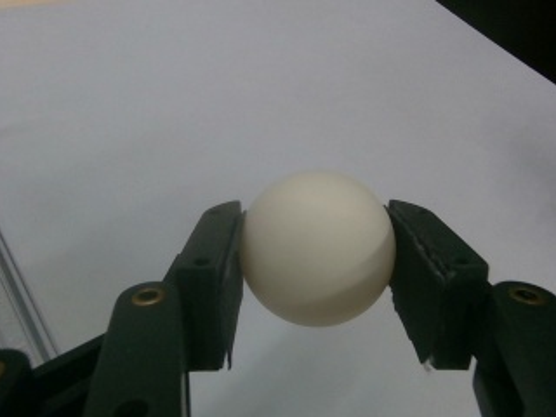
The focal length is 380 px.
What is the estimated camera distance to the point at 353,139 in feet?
1.00

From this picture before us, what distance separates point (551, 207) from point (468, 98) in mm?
138

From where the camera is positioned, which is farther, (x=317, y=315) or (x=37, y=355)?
(x=37, y=355)

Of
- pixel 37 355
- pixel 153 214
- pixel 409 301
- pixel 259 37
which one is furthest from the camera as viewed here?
pixel 259 37

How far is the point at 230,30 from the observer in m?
0.35

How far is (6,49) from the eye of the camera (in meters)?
0.26

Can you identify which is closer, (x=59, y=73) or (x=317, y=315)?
(x=317, y=315)

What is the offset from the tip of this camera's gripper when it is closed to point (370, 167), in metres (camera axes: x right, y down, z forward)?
(0.062, -0.039, 0.179)

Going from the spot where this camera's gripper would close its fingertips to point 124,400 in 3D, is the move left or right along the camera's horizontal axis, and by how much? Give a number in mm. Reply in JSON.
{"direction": "left", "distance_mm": 29}

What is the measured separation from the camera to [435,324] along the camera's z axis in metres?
0.07

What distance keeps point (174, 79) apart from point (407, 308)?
26.4 centimetres

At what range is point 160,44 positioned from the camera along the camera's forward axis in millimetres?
310

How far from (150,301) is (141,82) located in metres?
0.25

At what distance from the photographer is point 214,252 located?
7.6cm

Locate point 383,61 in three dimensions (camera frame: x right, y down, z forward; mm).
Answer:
(108, -151, 387)

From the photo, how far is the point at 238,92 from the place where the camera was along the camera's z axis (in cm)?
30.1

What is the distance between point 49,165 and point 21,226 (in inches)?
1.66

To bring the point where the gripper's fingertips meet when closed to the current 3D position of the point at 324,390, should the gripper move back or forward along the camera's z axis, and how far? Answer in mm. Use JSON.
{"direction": "forward", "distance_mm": 76}

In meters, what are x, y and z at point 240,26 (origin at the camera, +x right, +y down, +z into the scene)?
(-0.035, -0.172, 0.355)

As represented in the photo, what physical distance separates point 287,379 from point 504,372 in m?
0.14

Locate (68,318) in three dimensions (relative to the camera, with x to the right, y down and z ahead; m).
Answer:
(-0.099, 0.052, 0.177)

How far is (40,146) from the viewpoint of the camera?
0.23 m

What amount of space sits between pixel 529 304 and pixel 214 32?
0.34m

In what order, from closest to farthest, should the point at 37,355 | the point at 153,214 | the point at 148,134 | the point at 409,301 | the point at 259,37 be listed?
the point at 409,301 → the point at 37,355 → the point at 153,214 → the point at 148,134 → the point at 259,37

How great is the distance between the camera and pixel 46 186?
0.695 feet

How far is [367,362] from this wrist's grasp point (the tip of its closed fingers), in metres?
0.12

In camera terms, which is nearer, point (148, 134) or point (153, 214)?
point (153, 214)
